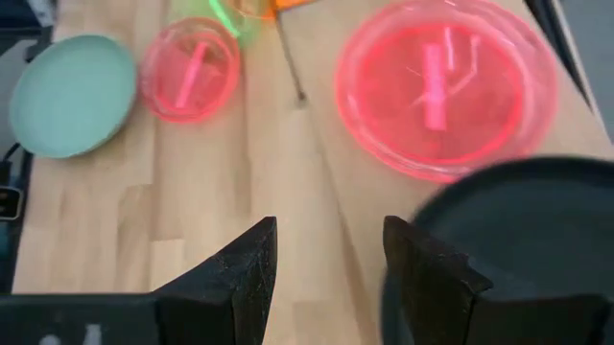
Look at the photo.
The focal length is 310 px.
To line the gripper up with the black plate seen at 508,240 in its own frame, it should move 11.3 centimeters right and 4.8 centimeters down.
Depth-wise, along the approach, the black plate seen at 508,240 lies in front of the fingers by 6.6 centimeters.
